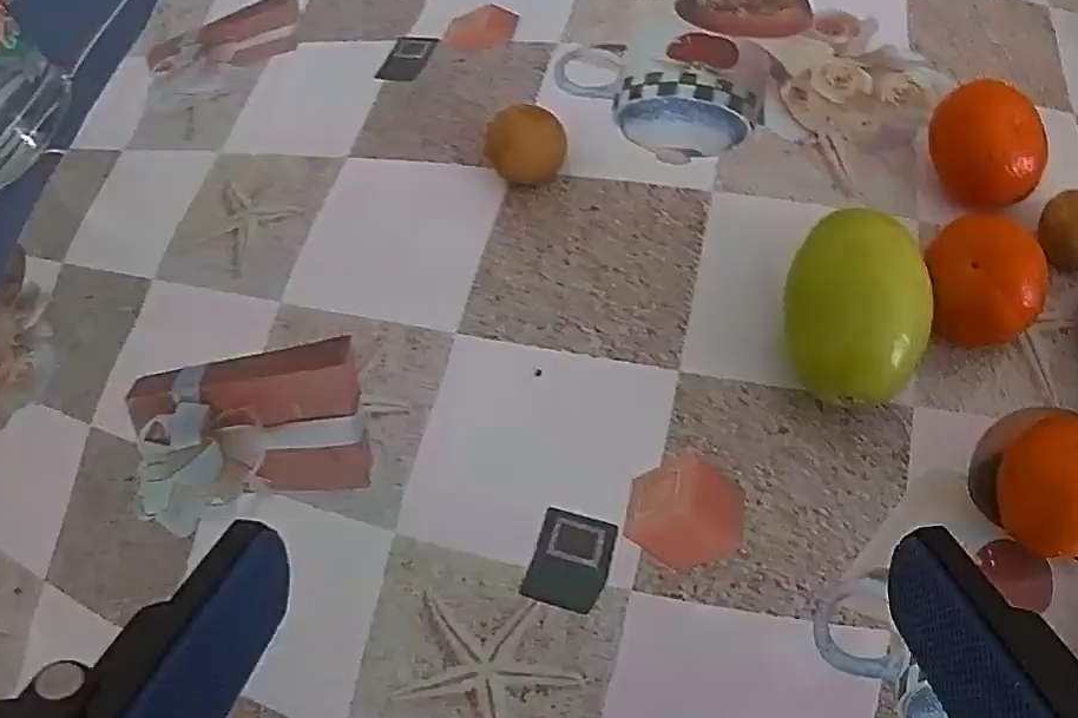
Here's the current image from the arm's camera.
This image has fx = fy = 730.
Prompt: Suppose the large green fruit at pixel x=855, y=304 stays put and the lone small brown fruit at pixel x=525, y=144 gets nudged toward it. Seen from the camera, does the lone small brown fruit at pixel x=525, y=144 slide right or left?
Response: right

Prompt: Sweeping your gaze down the frame from its upper edge, which would you notice first, the lone small brown fruit at pixel x=525, y=144 or the large green fruit at pixel x=855, y=304?
Response: the lone small brown fruit

Prompt: To slide the large green fruit at pixel x=855, y=304 toward the centre of the photo, which side of it should you push on, left or right?
Response: right

